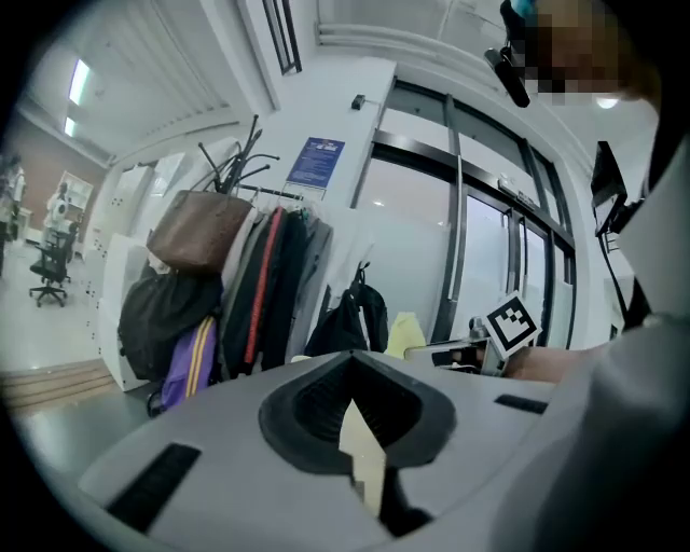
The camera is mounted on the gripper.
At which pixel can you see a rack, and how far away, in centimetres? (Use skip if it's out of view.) (236, 170), 54.8 cm
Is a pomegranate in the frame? Nope.
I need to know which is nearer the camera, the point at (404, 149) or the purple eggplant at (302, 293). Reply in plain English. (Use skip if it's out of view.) skip
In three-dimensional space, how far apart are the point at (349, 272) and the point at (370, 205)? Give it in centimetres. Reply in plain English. The Euclidean distance from the point at (349, 272) to the point at (370, 205) measures 85.6 cm.
